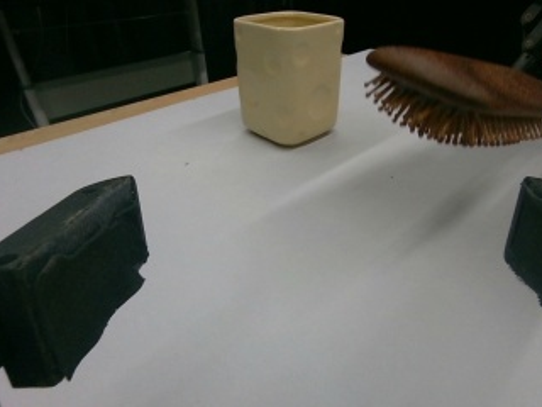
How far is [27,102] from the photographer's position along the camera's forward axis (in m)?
1.47

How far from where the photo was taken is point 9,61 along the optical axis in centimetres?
140.9

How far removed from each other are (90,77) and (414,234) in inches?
66.94

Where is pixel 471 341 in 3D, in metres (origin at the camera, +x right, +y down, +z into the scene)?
(0.104, 0.071, 0.181)

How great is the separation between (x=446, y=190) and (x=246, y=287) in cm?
18.8

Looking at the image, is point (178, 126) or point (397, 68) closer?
point (397, 68)

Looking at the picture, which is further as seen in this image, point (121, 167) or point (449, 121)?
point (121, 167)

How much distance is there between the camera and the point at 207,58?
195.2 centimetres

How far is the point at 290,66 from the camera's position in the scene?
0.31 metres

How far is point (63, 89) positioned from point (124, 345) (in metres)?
1.66

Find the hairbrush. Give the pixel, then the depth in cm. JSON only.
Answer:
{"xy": [466, 83], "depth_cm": 19.2}

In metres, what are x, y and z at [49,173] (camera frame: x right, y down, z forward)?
(-0.196, -0.026, 0.342)

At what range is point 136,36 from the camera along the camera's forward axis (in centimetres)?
174.2

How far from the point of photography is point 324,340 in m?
0.19

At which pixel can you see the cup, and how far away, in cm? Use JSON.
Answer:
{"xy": [290, 75], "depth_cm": 31.6}

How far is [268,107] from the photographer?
34.9 cm

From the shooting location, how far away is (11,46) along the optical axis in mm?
1387

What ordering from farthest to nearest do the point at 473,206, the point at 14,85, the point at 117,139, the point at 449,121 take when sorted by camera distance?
1. the point at 14,85
2. the point at 117,139
3. the point at 473,206
4. the point at 449,121

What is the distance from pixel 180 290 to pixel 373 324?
0.368 ft
